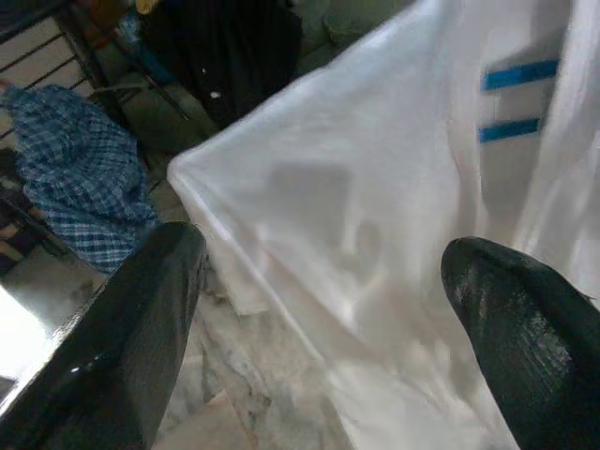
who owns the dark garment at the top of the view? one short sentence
Can't tell who owns it from the photo.
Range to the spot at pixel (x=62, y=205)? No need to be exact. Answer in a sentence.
In this image, the depth of the spot at pixel (x=62, y=205) is roughly 0.54 meters.
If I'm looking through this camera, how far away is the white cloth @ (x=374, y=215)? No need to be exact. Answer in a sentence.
Looking through the camera, the white cloth @ (x=374, y=215) is about 0.26 meters away.
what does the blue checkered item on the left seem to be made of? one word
fabric
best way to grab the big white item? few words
pinch a fold or edge gently
